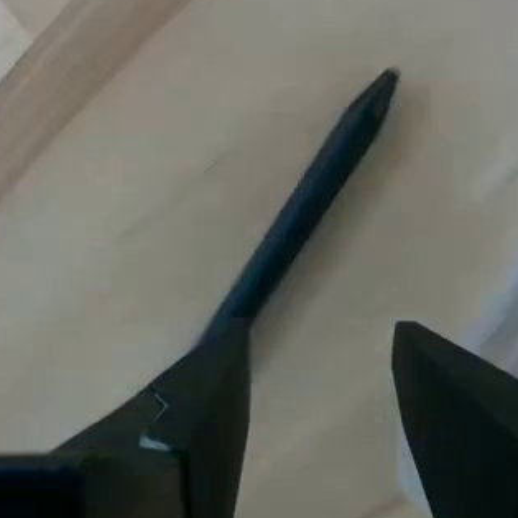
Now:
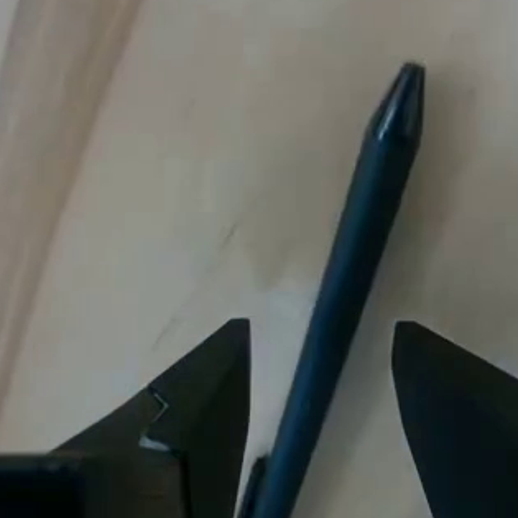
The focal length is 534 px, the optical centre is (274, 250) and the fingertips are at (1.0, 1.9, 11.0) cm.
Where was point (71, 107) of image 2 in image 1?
[133, 23]
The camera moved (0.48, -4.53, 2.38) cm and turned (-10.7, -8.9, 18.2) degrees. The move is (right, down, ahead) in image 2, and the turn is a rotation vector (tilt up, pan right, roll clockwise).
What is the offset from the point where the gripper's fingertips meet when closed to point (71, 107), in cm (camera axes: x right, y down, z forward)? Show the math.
Match in image 1: (133, 23)
Lens distortion: small
Corrected for the turn = (133, 23) rotated by (10.7, 8.9, -18.2) degrees = (126, -45)
Parallax in y = -45 - 107 = -152 px
Pixels from centre = -45 - 250 = -295 px
Depth = (focal length * move down - pixels from centre * move ahead) / parallax = (534 * (-4.53) - (-295) * 2.38) / (-152) = (-2419.02 - (-702.1)) / (-152) = -1716.92 / (-152) = 11.3 cm
Right of the camera = (x - centre x) * depth / focal length = (71 - 274) * 11.3 / 534 = -4.3 cm
Down from the camera = (y - centre y) * depth / focal length = (107 - 250) * 11.3 / 534 = -3.0 cm
Offset = (right, down, depth) - fingertips = (-4.3, -3.0, 11.3) - (1.0, 1.9, 11.0) = (-5.3, -4.9, 0.3) cm
If I closed now, would that point be between the fingertips? no
